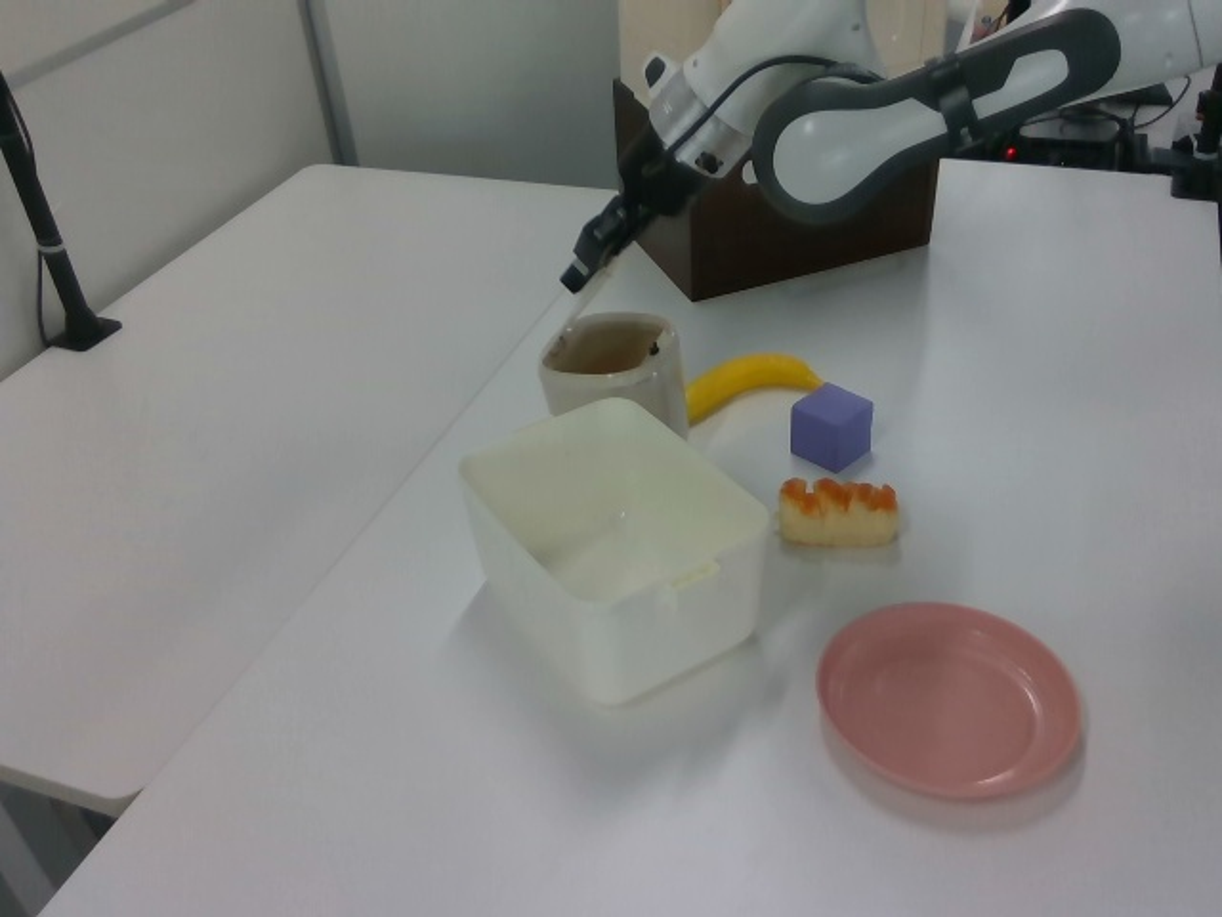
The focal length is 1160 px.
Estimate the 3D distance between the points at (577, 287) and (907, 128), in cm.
37.2
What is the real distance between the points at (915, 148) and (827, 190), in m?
0.068
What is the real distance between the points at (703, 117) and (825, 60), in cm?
10.5
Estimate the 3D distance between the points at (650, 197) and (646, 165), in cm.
2.8
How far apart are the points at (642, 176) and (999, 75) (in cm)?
31.0
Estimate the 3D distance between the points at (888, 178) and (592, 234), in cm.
26.9
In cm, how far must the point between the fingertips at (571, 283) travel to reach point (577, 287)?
1.2
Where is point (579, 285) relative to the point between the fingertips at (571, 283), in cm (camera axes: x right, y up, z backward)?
0.8, -0.4, 1.2
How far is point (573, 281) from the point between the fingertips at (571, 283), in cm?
1.7
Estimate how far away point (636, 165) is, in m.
1.002
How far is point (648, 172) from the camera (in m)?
0.996
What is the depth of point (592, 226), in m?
1.013
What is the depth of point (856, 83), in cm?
89.2
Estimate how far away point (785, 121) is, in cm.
85.5
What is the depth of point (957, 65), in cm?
81.4
